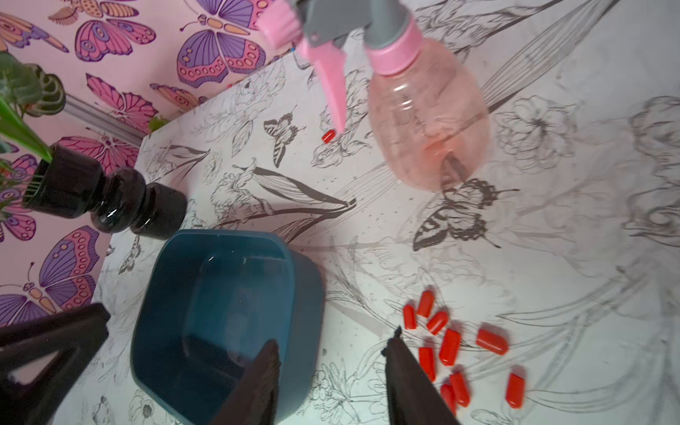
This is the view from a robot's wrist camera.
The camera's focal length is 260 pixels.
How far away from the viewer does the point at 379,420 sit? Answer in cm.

21.7 cm or so.

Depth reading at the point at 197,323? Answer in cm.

35.9 cm or so.

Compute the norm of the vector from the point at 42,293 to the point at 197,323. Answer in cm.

~49.2 cm

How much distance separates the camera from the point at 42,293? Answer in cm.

It's roughly 55.6 cm from the lens.

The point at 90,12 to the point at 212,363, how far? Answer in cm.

I'd say 57.0 cm.

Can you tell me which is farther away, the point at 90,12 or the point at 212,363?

The point at 90,12, I'd say.

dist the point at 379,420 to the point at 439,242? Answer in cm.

The distance is about 14.3 cm.

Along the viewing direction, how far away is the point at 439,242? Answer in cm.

Roughly 23.1 cm.

